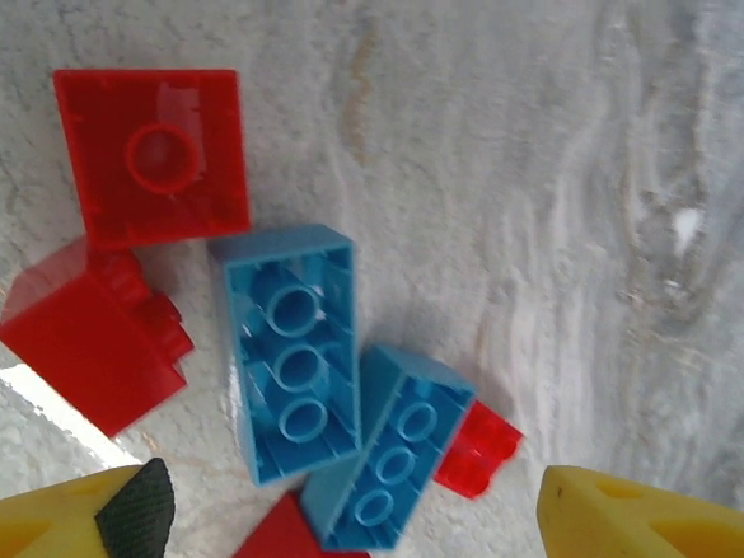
Q1. If the red lego at x=154, y=136 tows the blue brick at x=284, y=280 behind it, which way is the pair heading in the image, left or right?
A1. left

Q2. In an unaltered print of this photo, which half, right or left, should you tell a friend to check for the red lego at x=154, y=136?
A2. left

